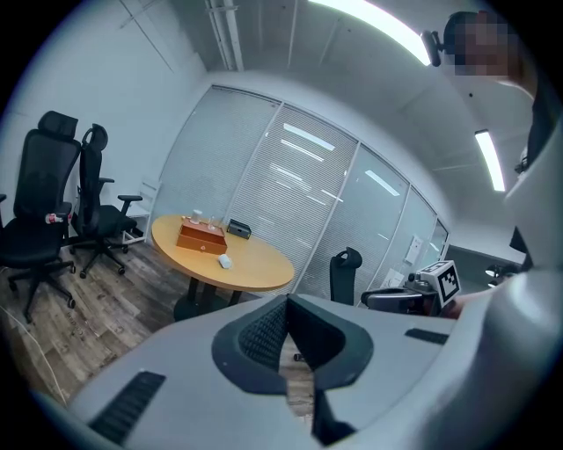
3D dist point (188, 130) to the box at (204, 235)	163 cm
